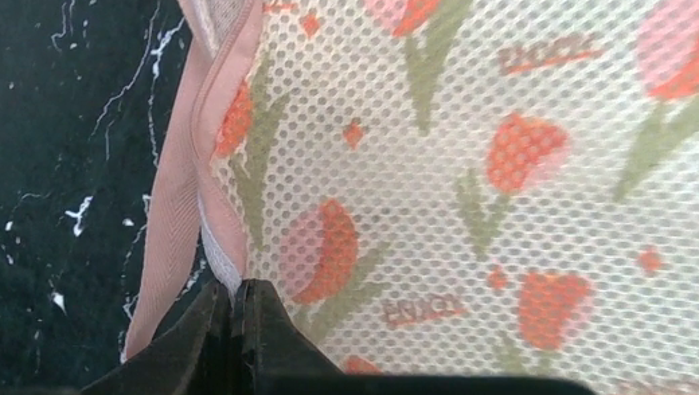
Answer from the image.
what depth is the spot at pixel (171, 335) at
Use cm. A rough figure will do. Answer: Roughly 10 centimetres.
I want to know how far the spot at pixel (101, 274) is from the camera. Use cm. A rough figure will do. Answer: About 20 centimetres from the camera.
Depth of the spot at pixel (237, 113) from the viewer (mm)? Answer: 168 millimetres.
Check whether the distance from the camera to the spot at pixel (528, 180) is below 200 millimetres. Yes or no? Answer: Yes.
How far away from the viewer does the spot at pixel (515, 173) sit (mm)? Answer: It's 156 millimetres away.
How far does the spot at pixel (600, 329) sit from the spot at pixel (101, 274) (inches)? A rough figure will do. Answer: I'd say 6 inches.
